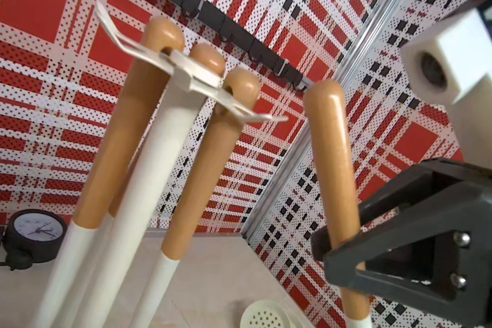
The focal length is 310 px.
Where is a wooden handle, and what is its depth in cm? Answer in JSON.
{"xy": [324, 100], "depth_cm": 13.4}
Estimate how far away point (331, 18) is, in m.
0.700
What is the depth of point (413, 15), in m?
0.737
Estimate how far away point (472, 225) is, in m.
0.140
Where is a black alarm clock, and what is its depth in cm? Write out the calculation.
Position in the image: (29, 237)
Opposite edges: (16, 213), (33, 263)
Apparent size = √((33 - 16)² + (263 - 213)²) = 53 px
True size ≈ 8.7 cm
Depth = focal length · true size / apparent size = 310 · 8.7 / 53 = 50.9 cm
